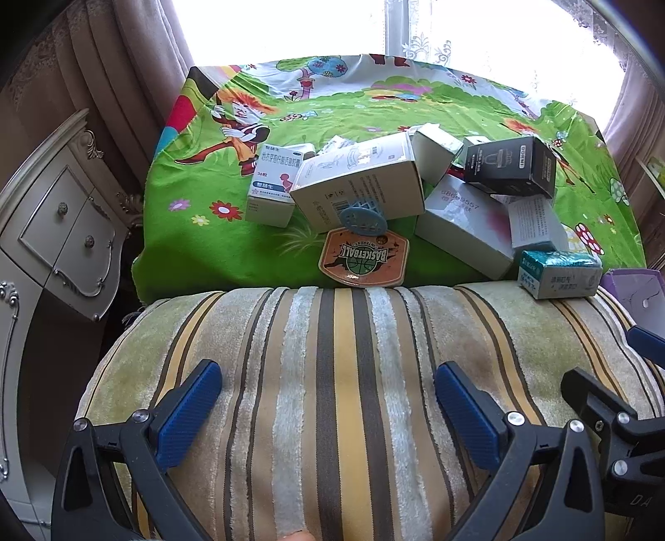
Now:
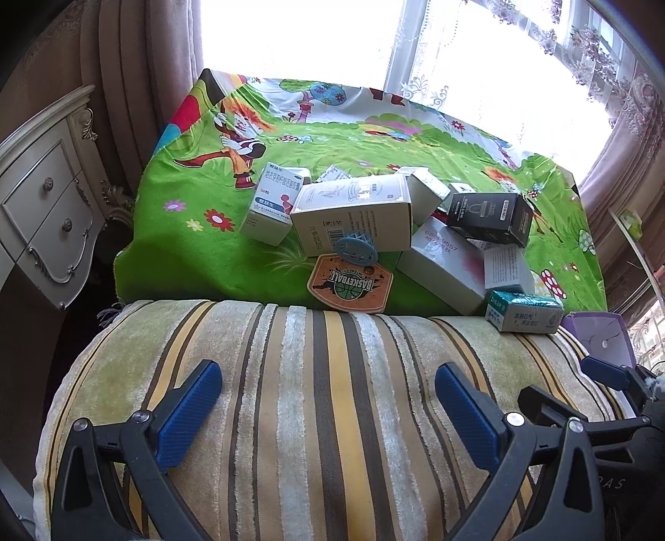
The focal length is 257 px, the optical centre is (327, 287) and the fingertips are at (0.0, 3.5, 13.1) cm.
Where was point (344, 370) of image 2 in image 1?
[350, 358]
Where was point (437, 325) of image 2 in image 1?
[461, 294]
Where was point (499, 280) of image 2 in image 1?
[528, 237]
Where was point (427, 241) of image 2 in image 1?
[445, 201]
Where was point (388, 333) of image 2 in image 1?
[403, 310]
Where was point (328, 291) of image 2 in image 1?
[341, 268]
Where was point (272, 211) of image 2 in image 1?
[272, 193]
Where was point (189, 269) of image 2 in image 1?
[199, 264]
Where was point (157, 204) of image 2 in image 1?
[162, 207]
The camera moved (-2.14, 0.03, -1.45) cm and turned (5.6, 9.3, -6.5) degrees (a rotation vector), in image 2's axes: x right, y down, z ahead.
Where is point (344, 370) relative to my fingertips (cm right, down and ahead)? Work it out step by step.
Same point in image 1: (350, 358)
Lens distortion: small
With the camera's turn undone = (350, 358) rotated by (-5.6, -9.3, 6.5) degrees = (298, 386)
Parallax in x = 298 − 344 = -46 px
Pixels from centre = 298 − 327 = -29 px
Depth = (focal length × move right − pixels from centre × move ahead) / parallax = (257 × (-2.14) − (-29) × (-1.45)) / (-46) = (-549.98 − 42.05) / (-46) = -592.03 / (-46) = 12.9 cm
Right of the camera = (x − centre x) × depth / focal length = (344 − 327) × 12.9 / 257 = 0.9 cm
Down from the camera = (y − centre y) × depth / focal length = (370 − 287) × 12.9 / 257 = 4.2 cm
From the fingertips = (right, down, depth) − fingertips = (0.9, 4.2, 12.9) − (0.0, 3.5, 13.1) = (0.9, 0.7, -0.2) cm
Is that point where the fingertips would close? yes
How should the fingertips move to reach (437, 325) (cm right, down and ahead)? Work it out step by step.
Same point in image 1: (461, 294)
Lens distortion: too large to triangulate
Depth ≈ 17.4 cm
Right of the camera ≈ 8.0 cm
Down from the camera ≈ 2.7 cm
From the fingertips = (right, down, depth) − fingertips = (8.0, 2.7, 17.4) − (0.0, 3.5, 13.1) = (8.0, -0.8, 4.3) cm
Is that point where the fingertips would close? no
